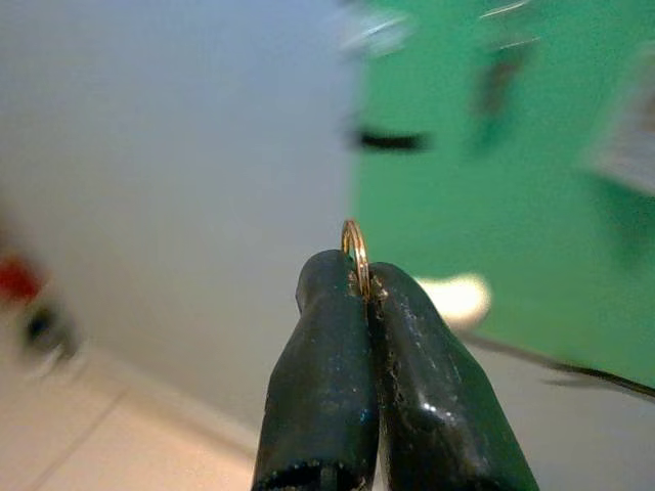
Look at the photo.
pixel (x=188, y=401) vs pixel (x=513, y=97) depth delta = 56.9 centimetres
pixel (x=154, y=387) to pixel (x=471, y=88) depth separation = 59.4 centimetres
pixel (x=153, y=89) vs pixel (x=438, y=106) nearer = pixel (x=438, y=106)
